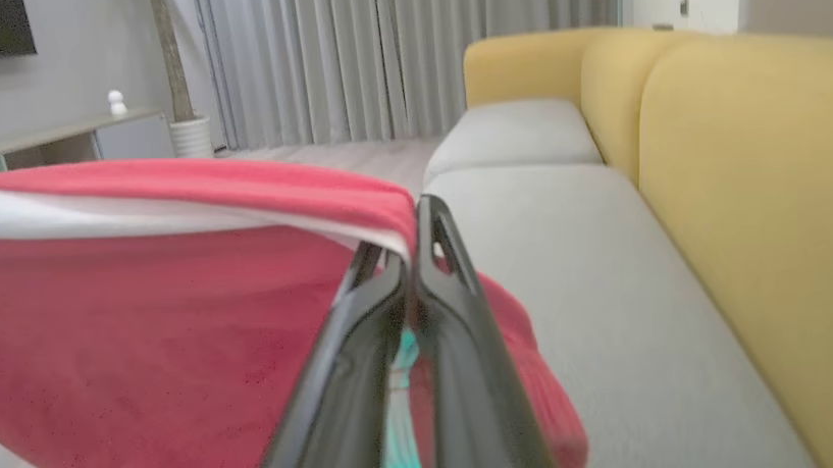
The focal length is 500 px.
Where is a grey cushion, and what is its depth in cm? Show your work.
Pixel: (521, 132)
Opposite edges: (440, 145), (588, 128)
Size in the image = √((588 - 440)² + (145 - 128)²) = 149 px
True size ≈ 53.7 cm
Depth = focal length × true size / size in the image = 500 × 53.7 / 149 = 180.2 cm
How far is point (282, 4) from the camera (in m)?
3.61
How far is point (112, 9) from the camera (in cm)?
296.1
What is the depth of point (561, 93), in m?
2.57
